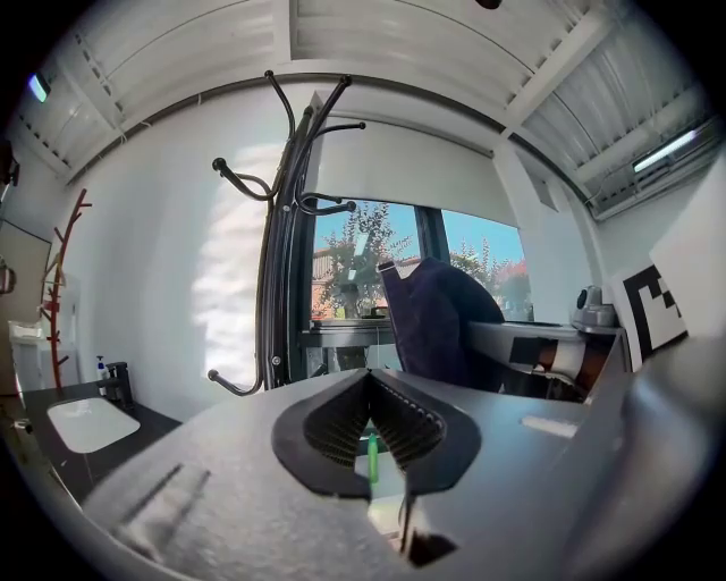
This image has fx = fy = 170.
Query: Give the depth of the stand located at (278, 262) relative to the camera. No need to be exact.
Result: roughly 241 millimetres
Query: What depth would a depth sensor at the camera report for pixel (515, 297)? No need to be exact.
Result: roughly 921 millimetres
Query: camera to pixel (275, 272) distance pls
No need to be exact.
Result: roughly 236 millimetres
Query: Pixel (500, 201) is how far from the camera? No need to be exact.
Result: roughly 1022 millimetres
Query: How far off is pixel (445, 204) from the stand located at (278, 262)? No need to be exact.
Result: roughly 1010 millimetres
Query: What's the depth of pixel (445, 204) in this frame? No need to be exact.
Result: roughly 902 millimetres
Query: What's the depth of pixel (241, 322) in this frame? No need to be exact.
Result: roughly 461 millimetres
